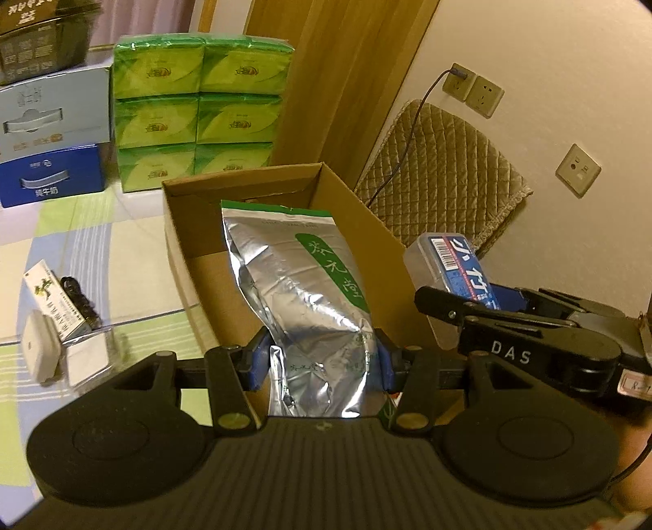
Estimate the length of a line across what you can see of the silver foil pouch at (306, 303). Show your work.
Actual size ≈ 4.9 cm
Edges: (258, 316), (362, 290)
Size in the image = √((362 - 258)² + (316 - 290)²) = 107 px
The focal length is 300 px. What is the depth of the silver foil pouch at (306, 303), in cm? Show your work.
Depth = focal length · actual size / size in the image = 300 · 4.9 / 107 = 13.7 cm
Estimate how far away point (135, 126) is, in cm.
35.2
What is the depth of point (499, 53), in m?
0.520
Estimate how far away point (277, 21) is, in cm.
49.4
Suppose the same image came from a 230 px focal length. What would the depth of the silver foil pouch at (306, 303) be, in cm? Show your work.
Depth = focal length · actual size / size in the image = 230 · 4.9 / 107 = 10.5 cm
